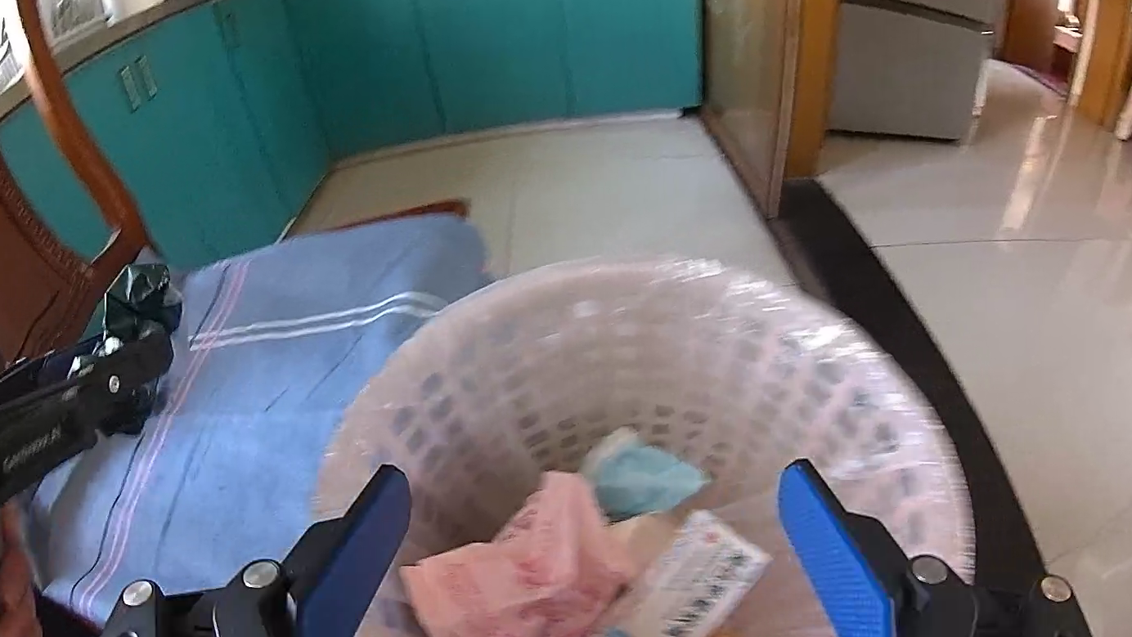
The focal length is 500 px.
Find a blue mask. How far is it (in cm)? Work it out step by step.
Pixel: (647, 473)
Edge pixels: (600, 441), (670, 510)
Span in the image = sqrt((670 - 600)**2 + (510 - 441)**2) = 98 px
Physical span ~ 6.6 cm
Depth = focal length * physical span / span in the image = 500 * 6.6 / 98 = 33.7 cm
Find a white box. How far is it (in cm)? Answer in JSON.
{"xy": [696, 587], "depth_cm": 23.6}
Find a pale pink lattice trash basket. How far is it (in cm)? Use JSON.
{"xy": [892, 374], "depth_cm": 21.6}
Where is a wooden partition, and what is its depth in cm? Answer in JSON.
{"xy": [753, 6], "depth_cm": 95.8}
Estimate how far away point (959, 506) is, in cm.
16.6
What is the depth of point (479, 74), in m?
1.391
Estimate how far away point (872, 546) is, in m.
0.074
